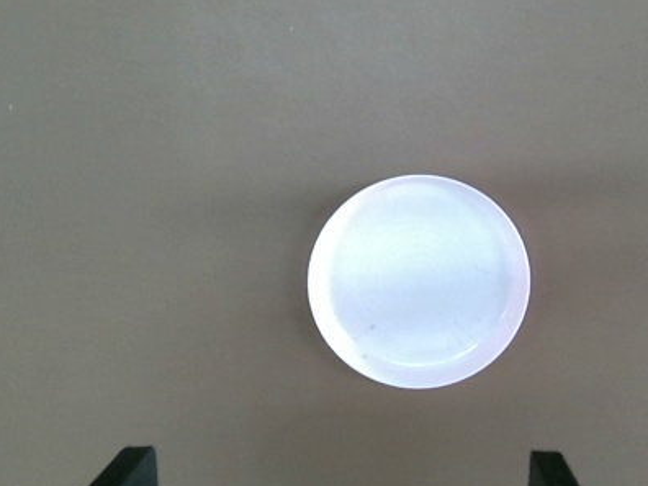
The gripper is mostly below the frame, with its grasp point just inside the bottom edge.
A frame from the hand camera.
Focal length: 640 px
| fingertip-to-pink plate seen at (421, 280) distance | 38 cm |
